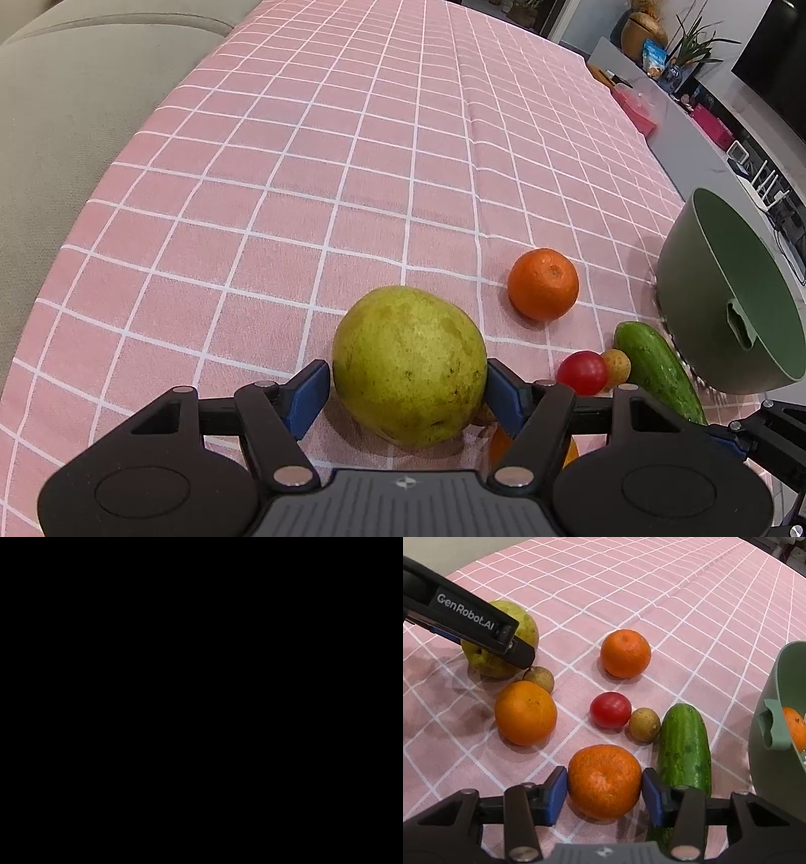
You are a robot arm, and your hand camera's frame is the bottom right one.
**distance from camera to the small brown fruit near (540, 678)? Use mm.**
199 mm

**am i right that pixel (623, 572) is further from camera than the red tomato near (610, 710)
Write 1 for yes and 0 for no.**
1

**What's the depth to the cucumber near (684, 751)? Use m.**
0.16 m

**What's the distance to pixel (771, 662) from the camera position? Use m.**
0.30 m

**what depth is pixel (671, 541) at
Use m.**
0.51 m

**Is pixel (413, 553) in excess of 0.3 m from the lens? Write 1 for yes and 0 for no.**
1

